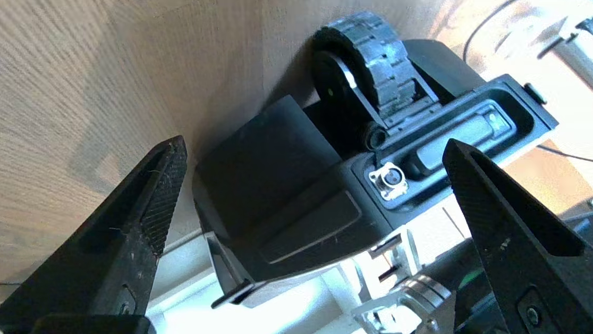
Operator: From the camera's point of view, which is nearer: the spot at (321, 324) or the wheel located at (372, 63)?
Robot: The wheel located at (372, 63).
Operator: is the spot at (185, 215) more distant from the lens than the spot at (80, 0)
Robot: Yes.
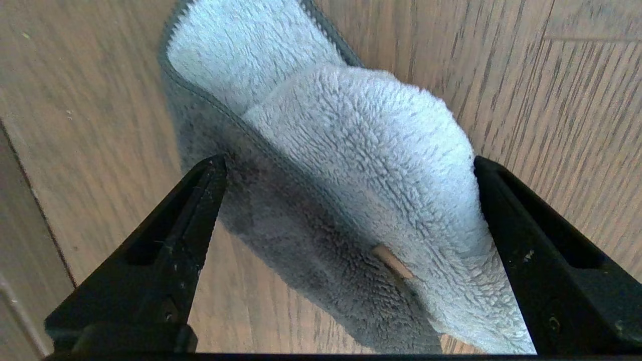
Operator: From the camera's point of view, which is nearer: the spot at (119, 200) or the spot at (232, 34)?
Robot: The spot at (232, 34).
